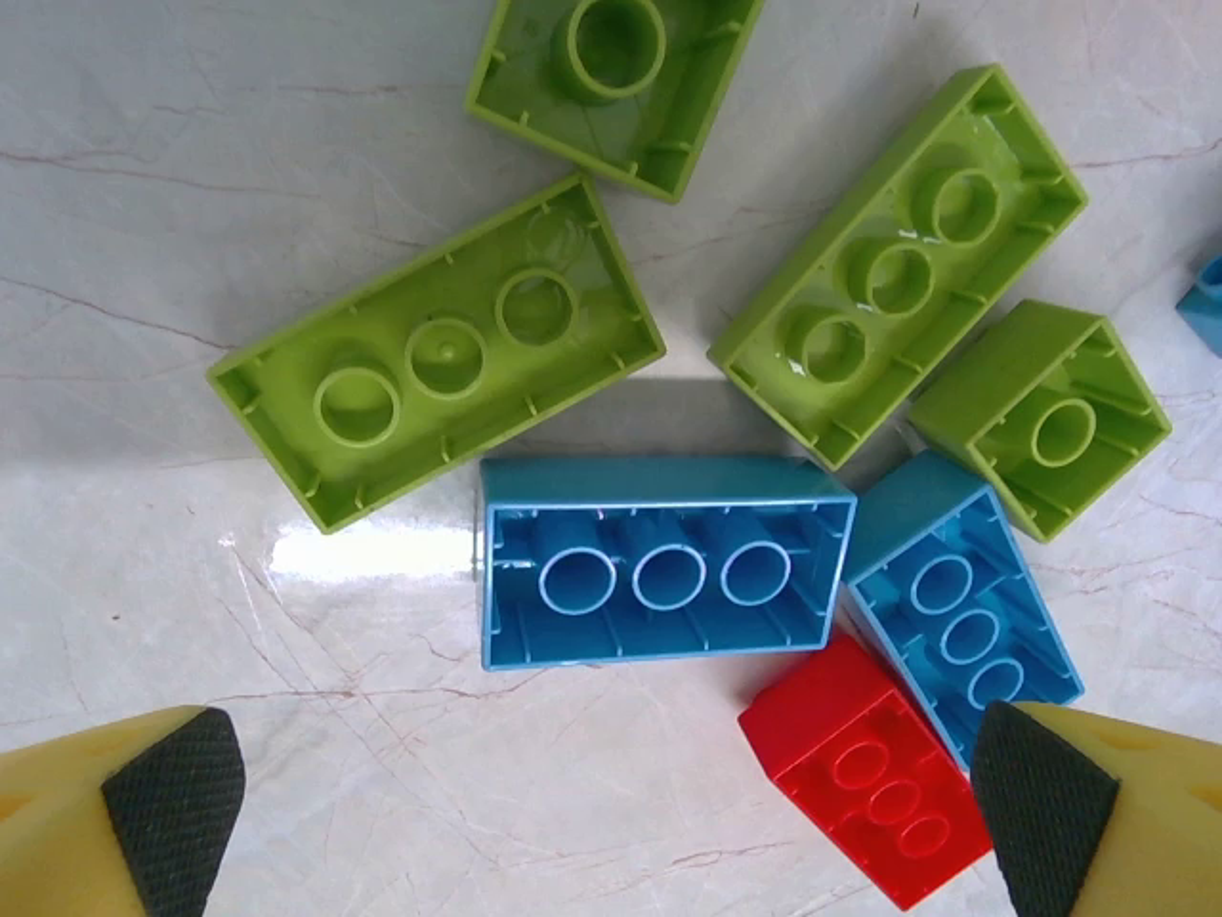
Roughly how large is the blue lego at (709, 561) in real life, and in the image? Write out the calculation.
Physical size ≈ 6.2 cm
Opposite edges: (486, 563), (843, 560)
Size in pixels = √((843 - 486)² + (563 - 560)²) = 357 px
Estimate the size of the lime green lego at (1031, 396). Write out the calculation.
Physical size ≈ 3.7 cm
Opposite edges: (981, 340), (1112, 484)
Size in pixels = √((1112 - 981)² + (484 - 340)²) = 195 px
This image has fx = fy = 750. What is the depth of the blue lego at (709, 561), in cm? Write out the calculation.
Depth = focal length × physical size / size in pixels = 750 × 6.2 / 357 = 13.0 cm
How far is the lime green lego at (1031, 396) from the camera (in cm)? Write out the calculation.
Depth = focal length × physical size / size in pixels = 750 × 3.7 / 195 = 14.2 cm
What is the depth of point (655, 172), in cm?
11.1
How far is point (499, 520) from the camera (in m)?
0.130
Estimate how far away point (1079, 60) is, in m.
0.133
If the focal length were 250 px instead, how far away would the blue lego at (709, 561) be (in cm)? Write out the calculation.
Depth = focal length × physical size / size in pixels = 250 × 6.2 / 357 = 4.3 cm
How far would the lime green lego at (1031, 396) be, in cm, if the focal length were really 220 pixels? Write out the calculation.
Depth = focal length × physical size / size in pixels = 220 × 3.7 / 195 = 4.2 cm
